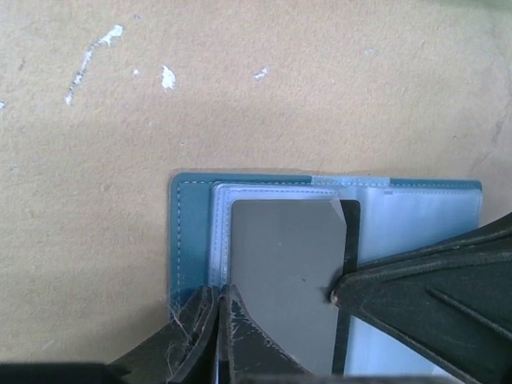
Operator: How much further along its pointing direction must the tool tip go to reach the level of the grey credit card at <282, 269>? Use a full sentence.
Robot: Depth-wise, along the approach, the grey credit card at <282, 269> lies in front of the fingers by 17 mm.
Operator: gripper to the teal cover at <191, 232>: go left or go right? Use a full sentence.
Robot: Measured against the claw, the teal cover at <191, 232> lies left.
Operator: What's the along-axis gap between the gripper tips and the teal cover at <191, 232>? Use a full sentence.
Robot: The teal cover at <191, 232> lies ahead of the gripper tips, along the gripper axis, by 17 mm.
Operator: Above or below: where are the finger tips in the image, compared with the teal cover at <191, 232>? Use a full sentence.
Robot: In the image, the finger tips are below the teal cover at <191, 232>.
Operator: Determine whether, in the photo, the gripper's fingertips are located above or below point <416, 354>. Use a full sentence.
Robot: In the photo, the gripper's fingertips are above point <416, 354>.
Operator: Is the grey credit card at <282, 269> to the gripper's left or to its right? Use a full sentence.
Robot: Horizontally, the grey credit card at <282, 269> is offset from the gripper to the right.
